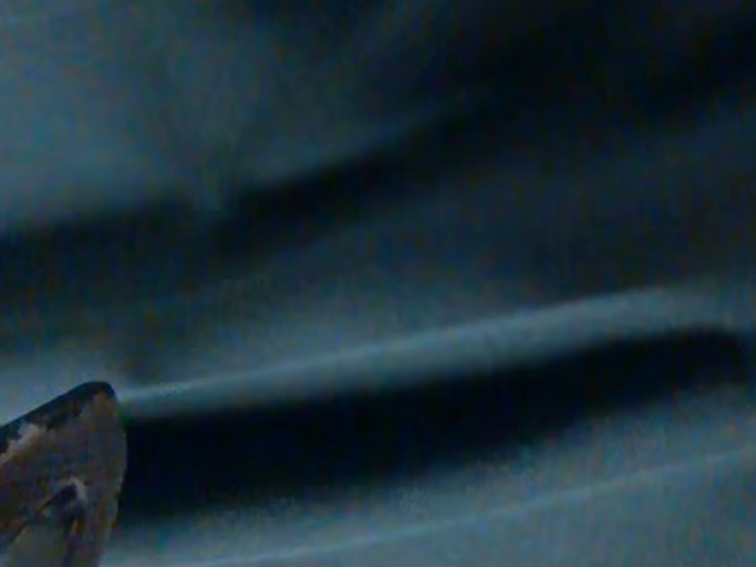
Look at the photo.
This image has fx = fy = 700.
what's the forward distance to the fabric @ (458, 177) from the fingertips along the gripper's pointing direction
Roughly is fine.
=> Looks like 4 cm.
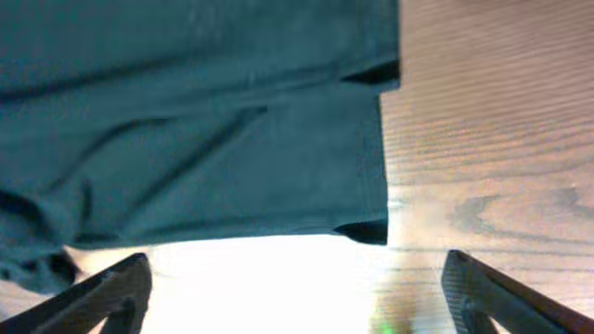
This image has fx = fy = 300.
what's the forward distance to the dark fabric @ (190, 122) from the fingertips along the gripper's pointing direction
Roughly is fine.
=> Looks like 18 cm.
